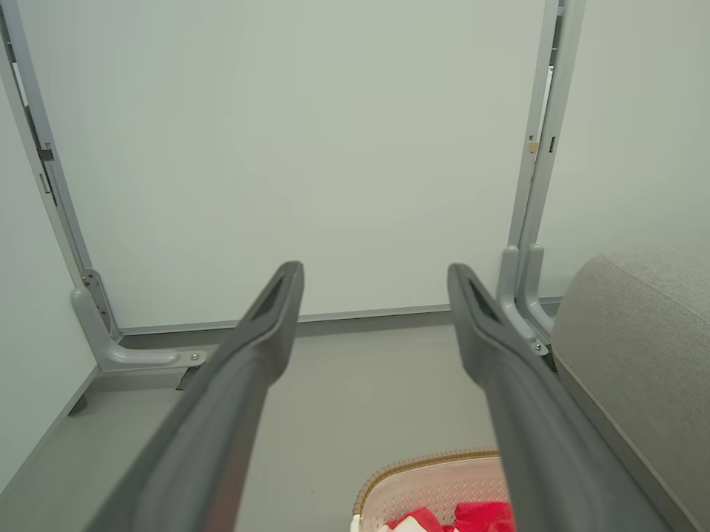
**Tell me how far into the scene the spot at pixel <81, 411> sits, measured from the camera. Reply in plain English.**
It's roughly 74.4cm from the lens.

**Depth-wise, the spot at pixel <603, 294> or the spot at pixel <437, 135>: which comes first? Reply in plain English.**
Closer: the spot at pixel <603, 294>

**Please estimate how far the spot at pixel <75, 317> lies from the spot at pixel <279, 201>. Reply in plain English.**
44.2cm

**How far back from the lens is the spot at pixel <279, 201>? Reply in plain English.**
It's about 76.8cm away.

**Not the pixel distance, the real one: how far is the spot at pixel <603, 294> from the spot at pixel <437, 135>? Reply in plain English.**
Approximately 43.3cm.

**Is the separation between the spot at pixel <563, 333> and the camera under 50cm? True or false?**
False.

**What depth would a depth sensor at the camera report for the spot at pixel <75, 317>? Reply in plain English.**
Roughly 67.9cm.

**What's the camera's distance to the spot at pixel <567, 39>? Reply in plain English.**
Roughly 69.3cm from the viewpoint.

